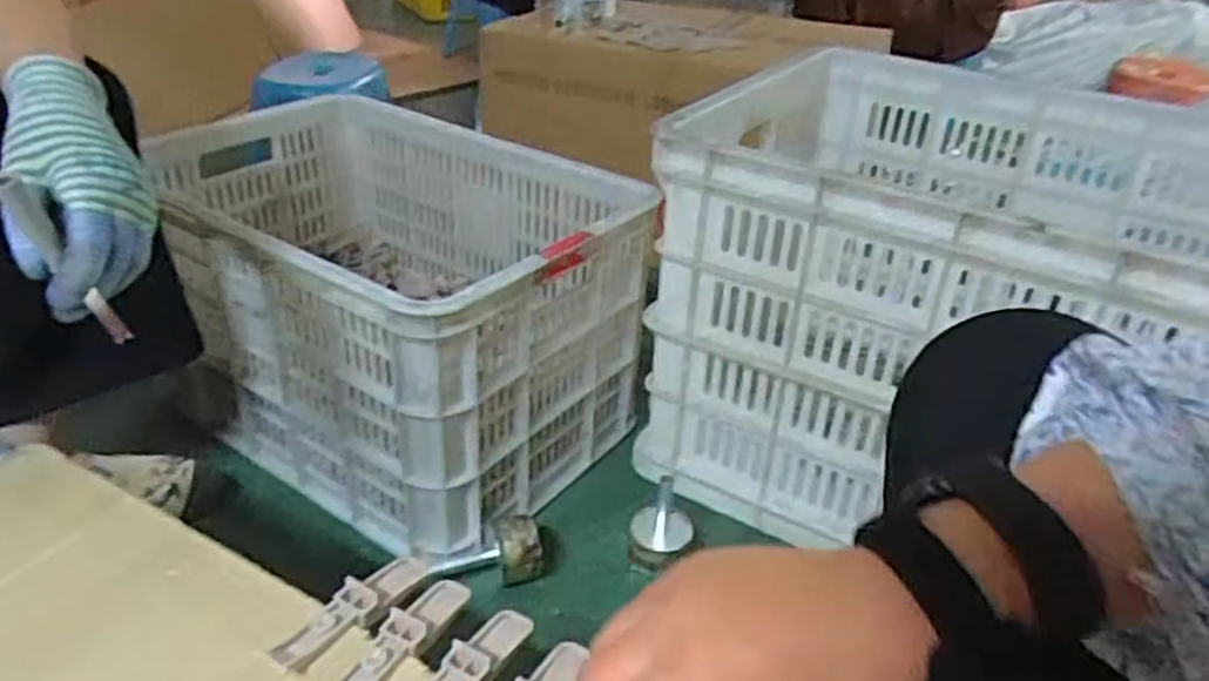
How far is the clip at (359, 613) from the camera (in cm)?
42.5
